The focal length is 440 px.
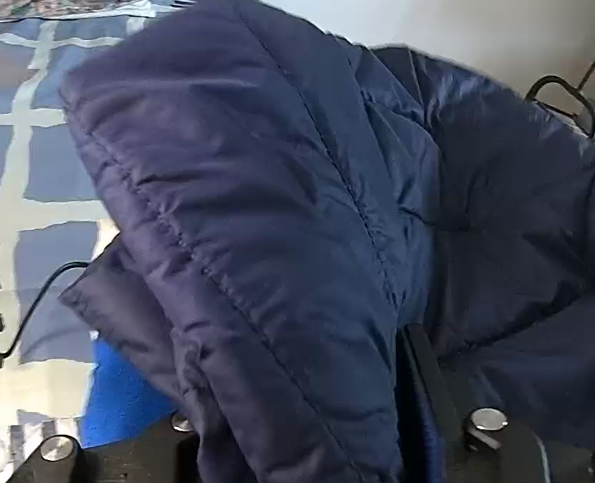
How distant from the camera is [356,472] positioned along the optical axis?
0.074m

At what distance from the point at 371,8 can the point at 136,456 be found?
4.412ft

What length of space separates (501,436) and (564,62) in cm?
193.7

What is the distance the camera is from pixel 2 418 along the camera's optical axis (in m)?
0.217

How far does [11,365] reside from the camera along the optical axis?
243 millimetres

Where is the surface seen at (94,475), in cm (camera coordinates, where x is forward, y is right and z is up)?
(6.9, -3.8, -4.4)

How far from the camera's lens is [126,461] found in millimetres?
71

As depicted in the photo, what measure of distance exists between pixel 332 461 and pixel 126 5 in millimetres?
739

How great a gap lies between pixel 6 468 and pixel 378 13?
1351 mm

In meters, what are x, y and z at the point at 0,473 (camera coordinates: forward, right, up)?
(0.190, -0.174, -0.134)

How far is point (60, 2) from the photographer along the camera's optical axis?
54.0cm

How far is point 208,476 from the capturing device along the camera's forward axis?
0.074 m

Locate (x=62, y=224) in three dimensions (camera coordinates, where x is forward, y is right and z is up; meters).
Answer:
(0.337, -0.197, 0.013)

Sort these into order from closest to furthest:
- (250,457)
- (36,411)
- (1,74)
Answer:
(250,457) → (36,411) → (1,74)

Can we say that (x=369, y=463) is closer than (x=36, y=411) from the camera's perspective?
Yes

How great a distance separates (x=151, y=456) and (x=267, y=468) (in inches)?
0.85

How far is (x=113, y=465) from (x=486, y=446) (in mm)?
69

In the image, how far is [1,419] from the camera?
8.49 inches

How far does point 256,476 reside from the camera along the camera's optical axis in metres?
0.075

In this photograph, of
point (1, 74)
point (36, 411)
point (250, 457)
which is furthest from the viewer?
point (1, 74)

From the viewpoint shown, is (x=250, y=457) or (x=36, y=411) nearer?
(x=250, y=457)

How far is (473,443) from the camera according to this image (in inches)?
2.88
